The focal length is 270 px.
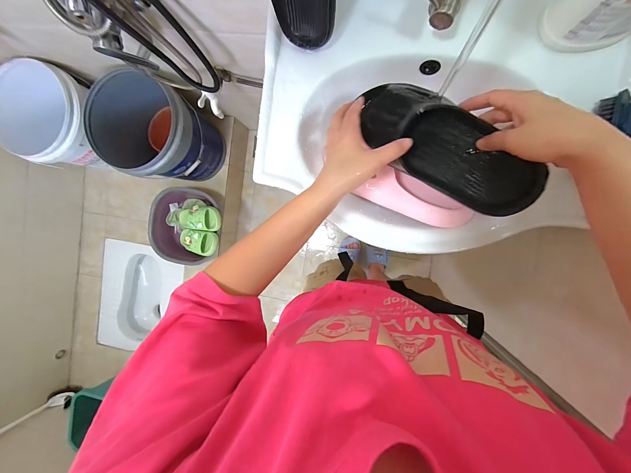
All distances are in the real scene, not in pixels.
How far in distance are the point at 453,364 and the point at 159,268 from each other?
151.8 cm

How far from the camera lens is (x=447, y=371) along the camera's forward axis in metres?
0.21

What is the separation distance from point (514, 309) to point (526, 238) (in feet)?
0.54

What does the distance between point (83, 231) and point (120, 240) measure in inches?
6.48

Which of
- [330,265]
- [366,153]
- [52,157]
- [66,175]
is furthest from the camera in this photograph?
[66,175]

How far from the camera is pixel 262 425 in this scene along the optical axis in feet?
0.55

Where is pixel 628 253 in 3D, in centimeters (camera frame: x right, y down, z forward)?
(25.8, 1.4, 21.9)

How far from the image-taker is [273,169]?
1.421 feet

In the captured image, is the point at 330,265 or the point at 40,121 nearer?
the point at 330,265

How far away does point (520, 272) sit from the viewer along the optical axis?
1.933ft

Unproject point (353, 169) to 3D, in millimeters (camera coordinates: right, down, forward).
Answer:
(43, -75, 301)

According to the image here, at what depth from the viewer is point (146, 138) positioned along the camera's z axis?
1.07m

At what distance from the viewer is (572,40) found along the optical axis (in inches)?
13.30

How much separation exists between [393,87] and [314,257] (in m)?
0.97

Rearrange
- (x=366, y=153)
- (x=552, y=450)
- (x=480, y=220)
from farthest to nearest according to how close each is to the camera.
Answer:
1. (x=480, y=220)
2. (x=366, y=153)
3. (x=552, y=450)

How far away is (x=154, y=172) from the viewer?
857mm

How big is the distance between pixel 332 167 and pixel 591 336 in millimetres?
497

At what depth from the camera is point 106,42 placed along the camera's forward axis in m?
0.48

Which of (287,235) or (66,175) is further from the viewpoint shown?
(66,175)

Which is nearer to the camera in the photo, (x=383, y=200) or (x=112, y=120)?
(x=383, y=200)

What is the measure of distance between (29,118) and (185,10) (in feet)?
2.49

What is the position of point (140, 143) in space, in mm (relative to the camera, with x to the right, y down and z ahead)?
(-693, -369, 1050)

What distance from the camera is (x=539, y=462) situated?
0.14 m
